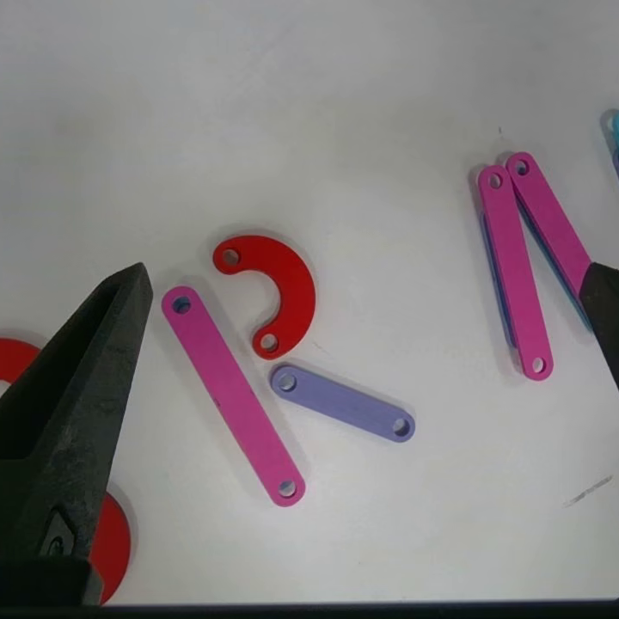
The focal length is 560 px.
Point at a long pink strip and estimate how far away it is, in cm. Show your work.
Position in the image: (499, 199)
Endpoints: (489, 166), (539, 379)
Size in pixels = sqrt((539 - 489)**2 + (379 - 166)**2) = 219 px
Actual size ~ 13.0 cm
Distance = focal length * actual size / size in pixels = 560 * 13.0 / 219 = 33.2 cm
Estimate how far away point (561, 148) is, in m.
0.346
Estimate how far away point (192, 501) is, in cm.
29.5
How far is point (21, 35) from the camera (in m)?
0.279
